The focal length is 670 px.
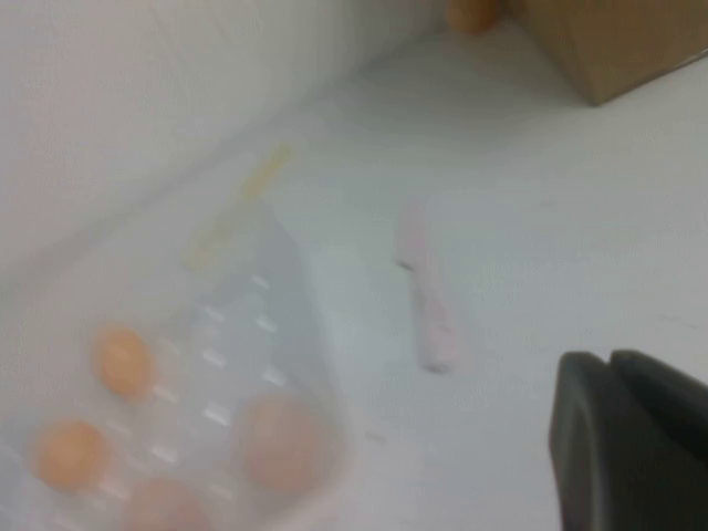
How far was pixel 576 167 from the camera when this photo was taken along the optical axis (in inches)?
16.17

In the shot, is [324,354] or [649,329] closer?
[649,329]

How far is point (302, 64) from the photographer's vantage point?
677 millimetres

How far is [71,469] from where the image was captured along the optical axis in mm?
455

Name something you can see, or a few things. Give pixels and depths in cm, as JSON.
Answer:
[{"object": "pink knife", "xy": [430, 300], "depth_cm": 39.2}]

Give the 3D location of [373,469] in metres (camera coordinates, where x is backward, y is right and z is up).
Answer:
(-0.333, 0.014, -0.098)

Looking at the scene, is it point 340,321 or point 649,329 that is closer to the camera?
point 649,329

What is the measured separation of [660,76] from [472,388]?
0.258 m

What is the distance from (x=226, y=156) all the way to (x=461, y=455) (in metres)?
0.487

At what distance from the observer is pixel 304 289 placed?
469mm

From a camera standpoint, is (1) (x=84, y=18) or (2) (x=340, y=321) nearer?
(2) (x=340, y=321)

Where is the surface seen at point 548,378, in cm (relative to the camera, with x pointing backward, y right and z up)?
(-31.3, 9.5, -4.9)

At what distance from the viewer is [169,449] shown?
42.7 cm

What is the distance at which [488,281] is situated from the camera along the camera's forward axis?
14.91 inches

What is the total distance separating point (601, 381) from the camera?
100 millimetres

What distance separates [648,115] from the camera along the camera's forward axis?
414mm

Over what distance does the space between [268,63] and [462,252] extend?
36.0 cm

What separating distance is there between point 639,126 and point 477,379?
7.77 inches
